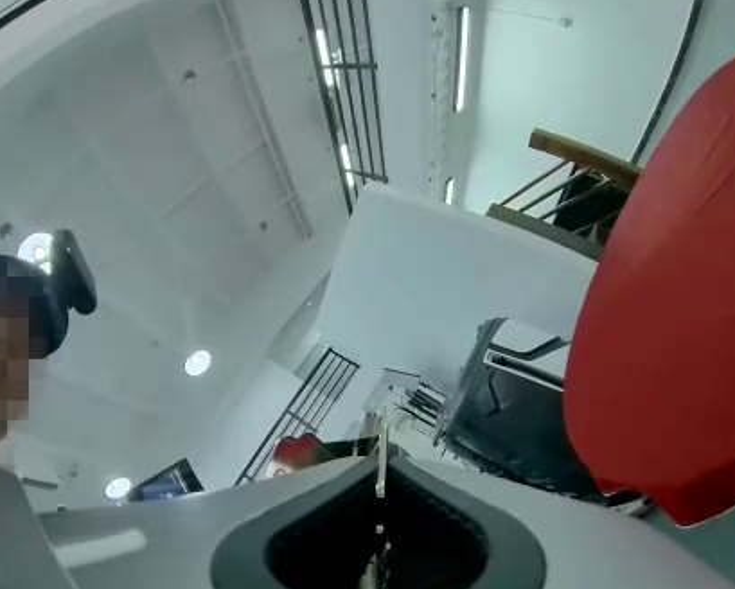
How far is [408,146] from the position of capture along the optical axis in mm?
2982

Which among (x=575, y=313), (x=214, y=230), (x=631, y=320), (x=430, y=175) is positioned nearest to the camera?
(x=631, y=320)

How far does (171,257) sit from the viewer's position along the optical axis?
4477 millimetres

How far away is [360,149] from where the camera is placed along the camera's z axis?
363.7 cm

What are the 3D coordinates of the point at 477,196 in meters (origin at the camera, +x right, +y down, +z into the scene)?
(1.736, -1.611, 4.103)

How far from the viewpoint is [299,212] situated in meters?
6.61

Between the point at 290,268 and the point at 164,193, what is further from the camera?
the point at 290,268

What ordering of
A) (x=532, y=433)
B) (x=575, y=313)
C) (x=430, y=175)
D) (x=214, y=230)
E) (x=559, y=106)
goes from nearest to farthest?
(x=532, y=433)
(x=575, y=313)
(x=559, y=106)
(x=430, y=175)
(x=214, y=230)

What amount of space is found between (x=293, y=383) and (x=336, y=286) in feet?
11.38

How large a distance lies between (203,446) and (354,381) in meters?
3.81

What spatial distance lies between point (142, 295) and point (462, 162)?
5769 mm

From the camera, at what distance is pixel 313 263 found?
682.2cm

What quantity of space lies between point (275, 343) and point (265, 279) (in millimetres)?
1621

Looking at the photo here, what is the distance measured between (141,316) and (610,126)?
7.51 metres

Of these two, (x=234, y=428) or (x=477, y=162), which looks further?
(x=234, y=428)

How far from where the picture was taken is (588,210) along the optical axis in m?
2.10

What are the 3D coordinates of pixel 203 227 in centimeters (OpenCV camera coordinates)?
(-310.7, -132.1, 481.2)

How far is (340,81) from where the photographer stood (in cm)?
296.9

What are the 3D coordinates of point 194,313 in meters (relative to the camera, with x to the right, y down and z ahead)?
(-3.590, 0.328, 5.207)

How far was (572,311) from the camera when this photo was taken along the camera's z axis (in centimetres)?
125.1

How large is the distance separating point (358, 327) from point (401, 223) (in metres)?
1.98

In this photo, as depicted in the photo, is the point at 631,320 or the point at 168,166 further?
the point at 168,166

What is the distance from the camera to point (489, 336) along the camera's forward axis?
121.4 cm
